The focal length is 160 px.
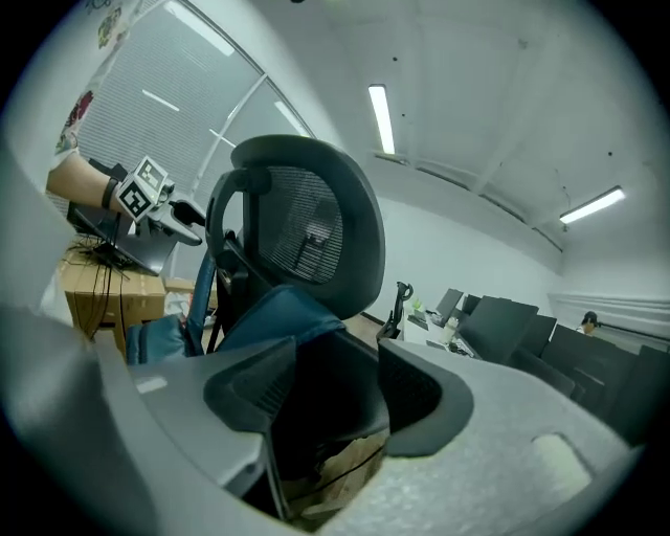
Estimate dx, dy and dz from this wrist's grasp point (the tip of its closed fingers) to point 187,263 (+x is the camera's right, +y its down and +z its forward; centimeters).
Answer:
(-136.9, -3.5, 105.7)

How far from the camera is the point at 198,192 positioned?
1019 millimetres

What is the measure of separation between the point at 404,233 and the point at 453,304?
5.801 feet

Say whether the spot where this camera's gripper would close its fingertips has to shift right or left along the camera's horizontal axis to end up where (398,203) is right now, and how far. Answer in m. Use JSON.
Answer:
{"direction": "right", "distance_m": 1.220}

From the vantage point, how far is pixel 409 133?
6.584ft

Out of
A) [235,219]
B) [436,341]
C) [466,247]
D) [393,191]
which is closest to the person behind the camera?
[436,341]

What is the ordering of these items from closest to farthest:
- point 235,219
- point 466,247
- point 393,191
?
point 235,219
point 466,247
point 393,191

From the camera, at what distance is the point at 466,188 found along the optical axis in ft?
7.82

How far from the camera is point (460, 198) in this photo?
7.933 feet

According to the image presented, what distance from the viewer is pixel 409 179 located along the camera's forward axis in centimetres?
278.0

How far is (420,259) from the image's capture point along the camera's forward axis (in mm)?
2653

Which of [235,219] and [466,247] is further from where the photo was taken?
[466,247]

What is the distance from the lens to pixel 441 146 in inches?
76.92

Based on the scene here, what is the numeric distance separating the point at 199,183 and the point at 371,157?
124.52 inches

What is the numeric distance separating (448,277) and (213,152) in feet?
11.66

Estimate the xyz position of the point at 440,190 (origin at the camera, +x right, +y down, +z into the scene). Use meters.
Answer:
(2.007, -1.369, 2.564)

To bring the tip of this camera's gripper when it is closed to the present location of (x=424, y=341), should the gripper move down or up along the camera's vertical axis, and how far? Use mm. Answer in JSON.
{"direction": "down", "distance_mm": 461}

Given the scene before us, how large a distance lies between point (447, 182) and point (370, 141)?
1.72m

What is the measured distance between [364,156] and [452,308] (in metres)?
3.01

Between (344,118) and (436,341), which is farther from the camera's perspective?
(344,118)

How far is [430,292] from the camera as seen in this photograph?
2.56 meters

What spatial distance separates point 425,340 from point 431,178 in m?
3.06

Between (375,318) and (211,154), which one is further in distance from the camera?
(375,318)

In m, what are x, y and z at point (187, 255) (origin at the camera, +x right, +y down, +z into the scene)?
(-1.354, -0.049, 1.144)

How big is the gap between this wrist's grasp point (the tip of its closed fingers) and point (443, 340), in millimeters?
1249

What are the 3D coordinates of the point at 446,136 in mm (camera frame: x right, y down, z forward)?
(1681, -1891, 1727)

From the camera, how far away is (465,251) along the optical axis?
7.675 ft
